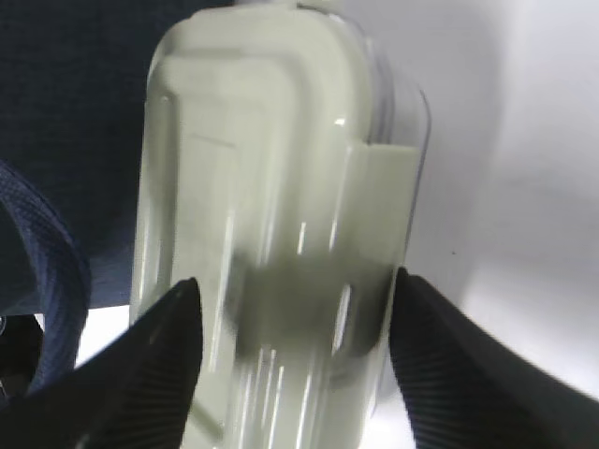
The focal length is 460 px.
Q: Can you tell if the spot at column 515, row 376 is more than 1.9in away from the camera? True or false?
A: true
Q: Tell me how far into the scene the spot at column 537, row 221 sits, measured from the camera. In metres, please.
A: 0.126m
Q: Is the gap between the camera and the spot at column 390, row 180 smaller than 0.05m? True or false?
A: false
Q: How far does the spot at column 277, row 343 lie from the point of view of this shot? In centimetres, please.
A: 11.4cm
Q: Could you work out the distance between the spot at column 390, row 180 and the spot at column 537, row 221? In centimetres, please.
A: 4.7cm
